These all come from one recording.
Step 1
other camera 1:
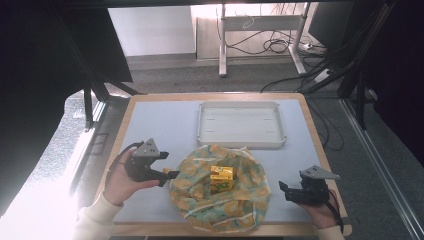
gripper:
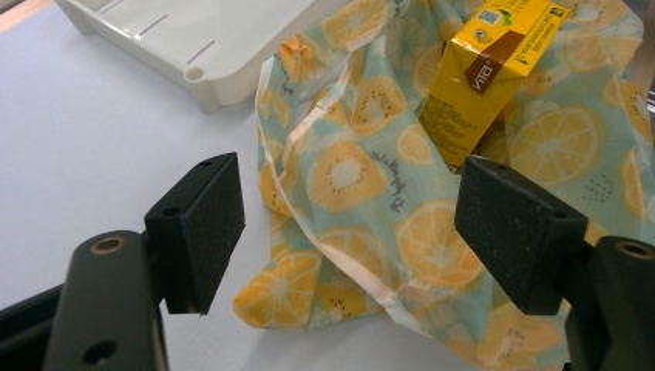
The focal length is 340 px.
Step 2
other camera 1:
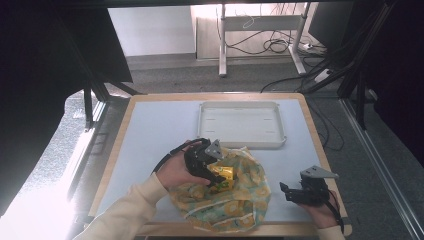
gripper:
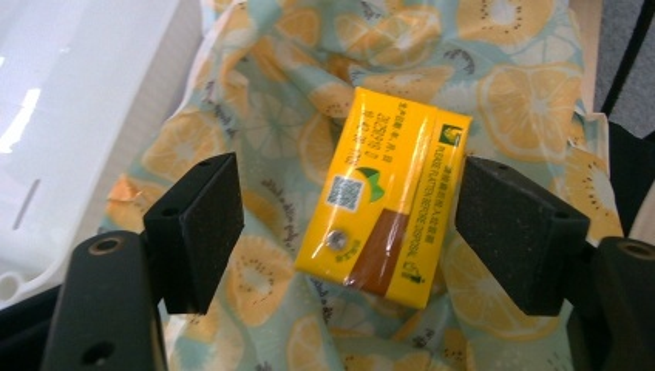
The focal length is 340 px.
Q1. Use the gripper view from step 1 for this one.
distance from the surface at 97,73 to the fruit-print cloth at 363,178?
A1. The surface at 97,73 and the fruit-print cloth at 363,178 are 273 mm apart.

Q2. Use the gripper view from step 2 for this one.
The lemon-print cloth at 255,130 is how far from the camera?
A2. The range from the camera to the lemon-print cloth at 255,130 is 192 mm.

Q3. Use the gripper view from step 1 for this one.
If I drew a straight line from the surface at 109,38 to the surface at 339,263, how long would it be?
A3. The actual distance between the surface at 109,38 and the surface at 339,263 is close to 306 mm.

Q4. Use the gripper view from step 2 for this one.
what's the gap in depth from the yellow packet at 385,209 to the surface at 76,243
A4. With the yellow packet at 385,209 set to zero depth, the surface at 76,243 sits at 79 mm.

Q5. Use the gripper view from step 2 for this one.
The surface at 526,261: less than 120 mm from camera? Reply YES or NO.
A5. YES

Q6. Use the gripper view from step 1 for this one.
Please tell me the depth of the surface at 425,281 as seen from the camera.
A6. The surface at 425,281 is at a depth of 131 mm.

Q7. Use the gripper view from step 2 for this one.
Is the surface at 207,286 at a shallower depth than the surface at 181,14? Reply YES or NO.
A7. YES

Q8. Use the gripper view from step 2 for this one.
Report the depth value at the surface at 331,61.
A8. The surface at 331,61 appears at a camera distance of 197 mm.

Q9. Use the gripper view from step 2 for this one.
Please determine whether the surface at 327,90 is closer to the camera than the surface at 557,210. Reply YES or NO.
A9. NO

